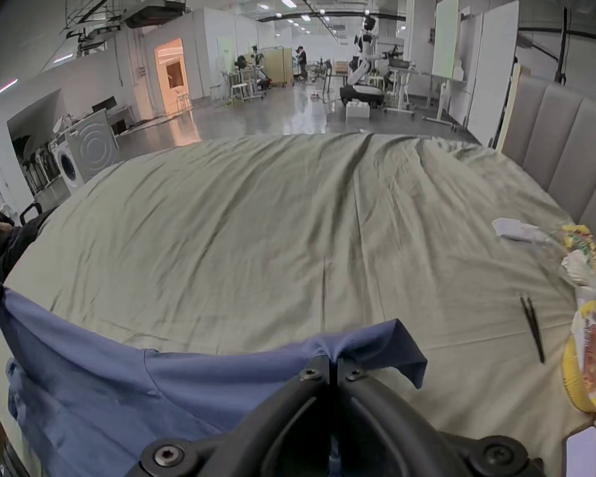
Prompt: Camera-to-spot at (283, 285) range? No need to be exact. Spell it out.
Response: Three hundred eight millimetres

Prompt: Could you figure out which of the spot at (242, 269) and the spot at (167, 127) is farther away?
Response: The spot at (167, 127)

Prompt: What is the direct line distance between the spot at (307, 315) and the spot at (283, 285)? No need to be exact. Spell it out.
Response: Fifty-five millimetres

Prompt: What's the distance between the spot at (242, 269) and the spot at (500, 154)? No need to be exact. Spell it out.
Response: Nine hundred forty-eight millimetres

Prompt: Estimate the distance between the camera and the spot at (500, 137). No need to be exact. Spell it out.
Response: Six hundred forty-seven millimetres

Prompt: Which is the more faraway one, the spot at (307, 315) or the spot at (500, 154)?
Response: The spot at (500, 154)

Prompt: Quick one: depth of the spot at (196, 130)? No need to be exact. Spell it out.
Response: Three thousand six hundred forty-seven millimetres

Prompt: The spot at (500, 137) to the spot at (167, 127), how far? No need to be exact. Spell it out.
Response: Five thousand seven hundred seventy-seven millimetres

